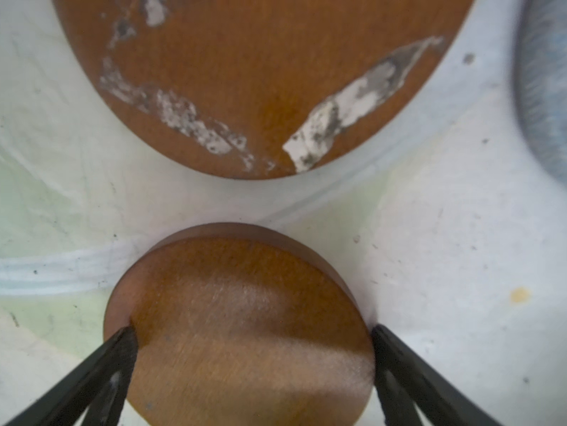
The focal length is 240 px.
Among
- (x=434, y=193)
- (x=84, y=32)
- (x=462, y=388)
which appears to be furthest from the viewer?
(x=462, y=388)

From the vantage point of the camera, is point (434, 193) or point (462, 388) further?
point (462, 388)

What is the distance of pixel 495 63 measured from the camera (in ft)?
0.24

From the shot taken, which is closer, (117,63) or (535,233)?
(117,63)

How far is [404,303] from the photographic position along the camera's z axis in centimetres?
9.9

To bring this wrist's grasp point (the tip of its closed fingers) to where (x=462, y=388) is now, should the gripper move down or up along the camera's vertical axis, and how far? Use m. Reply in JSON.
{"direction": "down", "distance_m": 0.020}

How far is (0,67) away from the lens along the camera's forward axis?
68mm

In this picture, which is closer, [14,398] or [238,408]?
[238,408]

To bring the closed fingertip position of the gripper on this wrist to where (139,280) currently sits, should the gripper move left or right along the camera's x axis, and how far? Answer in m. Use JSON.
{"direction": "left", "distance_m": 0.039}

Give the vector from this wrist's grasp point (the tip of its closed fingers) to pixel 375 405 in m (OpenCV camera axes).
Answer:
(0.053, 0.032, 0.021)

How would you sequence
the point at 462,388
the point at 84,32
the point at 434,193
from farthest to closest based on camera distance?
the point at 462,388 > the point at 434,193 > the point at 84,32

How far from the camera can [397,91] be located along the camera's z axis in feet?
0.21

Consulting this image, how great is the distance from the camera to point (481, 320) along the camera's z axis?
0.10m

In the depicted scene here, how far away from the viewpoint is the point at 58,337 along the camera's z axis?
106 millimetres

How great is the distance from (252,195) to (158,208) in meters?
0.04

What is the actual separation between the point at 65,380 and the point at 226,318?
4.8 centimetres

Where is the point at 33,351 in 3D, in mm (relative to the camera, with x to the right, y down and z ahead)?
(-129, 67, 109)

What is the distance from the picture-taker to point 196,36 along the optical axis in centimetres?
5.9

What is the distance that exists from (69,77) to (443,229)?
13.5cm

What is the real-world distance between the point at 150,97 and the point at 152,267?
0.05 meters

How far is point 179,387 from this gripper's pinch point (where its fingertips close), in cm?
3.7

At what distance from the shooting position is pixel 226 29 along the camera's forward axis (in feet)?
0.19

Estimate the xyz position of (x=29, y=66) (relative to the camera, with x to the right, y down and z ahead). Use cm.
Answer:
(-8.5, -4.6, 6.8)

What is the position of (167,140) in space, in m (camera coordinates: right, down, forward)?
(-0.035, -0.020, 0.067)

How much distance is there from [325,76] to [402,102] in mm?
21

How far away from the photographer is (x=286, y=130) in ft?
0.22

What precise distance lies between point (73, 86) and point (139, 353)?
9.6 cm
